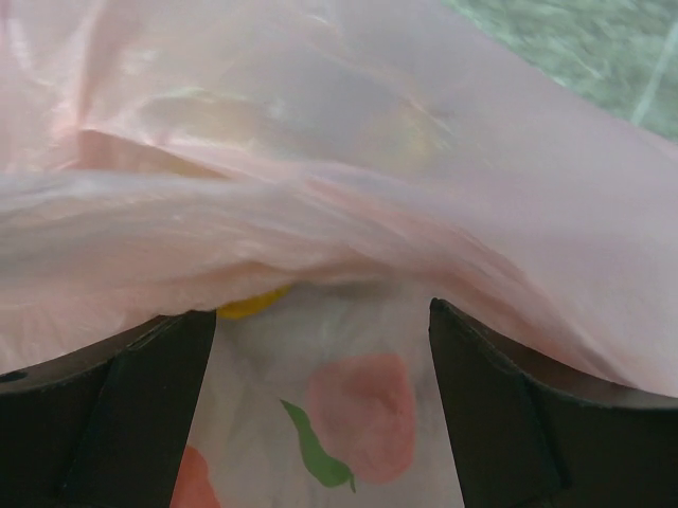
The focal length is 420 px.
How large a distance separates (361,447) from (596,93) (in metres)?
0.237

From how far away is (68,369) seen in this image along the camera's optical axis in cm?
8.0

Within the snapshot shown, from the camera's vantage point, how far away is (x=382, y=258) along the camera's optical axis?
0.187 metres

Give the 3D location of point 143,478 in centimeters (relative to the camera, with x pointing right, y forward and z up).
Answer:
(-4.6, 9.7, -5.2)

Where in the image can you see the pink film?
(339, 212)

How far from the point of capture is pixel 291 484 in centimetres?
16.6

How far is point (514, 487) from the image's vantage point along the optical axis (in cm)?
7.8

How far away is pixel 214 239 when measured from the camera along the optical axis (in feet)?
0.552

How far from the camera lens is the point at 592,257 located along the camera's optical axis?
21.8cm

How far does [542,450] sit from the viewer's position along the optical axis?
67 millimetres

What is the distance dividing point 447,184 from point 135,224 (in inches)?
5.71

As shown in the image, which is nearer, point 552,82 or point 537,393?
point 537,393

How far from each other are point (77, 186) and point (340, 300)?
11.7cm

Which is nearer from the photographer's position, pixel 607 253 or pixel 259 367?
pixel 259 367

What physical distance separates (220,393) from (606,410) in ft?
0.480

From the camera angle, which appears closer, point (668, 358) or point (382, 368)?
point (382, 368)

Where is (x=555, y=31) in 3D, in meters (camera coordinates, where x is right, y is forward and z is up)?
(0.126, 0.237, 0.131)

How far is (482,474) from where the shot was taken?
9.4 centimetres
